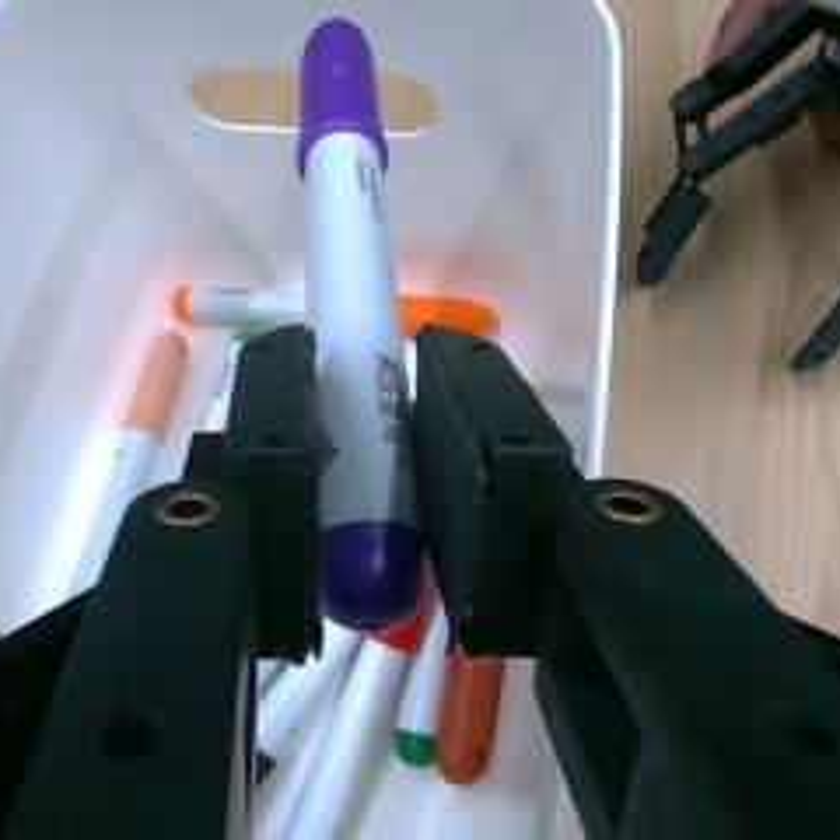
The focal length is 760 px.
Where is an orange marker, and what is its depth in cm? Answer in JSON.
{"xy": [463, 708], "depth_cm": 23.2}
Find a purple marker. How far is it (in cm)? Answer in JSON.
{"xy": [372, 572], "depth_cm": 9.7}
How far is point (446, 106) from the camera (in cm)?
22.6
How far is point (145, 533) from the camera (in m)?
0.074
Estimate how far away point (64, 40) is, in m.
0.234
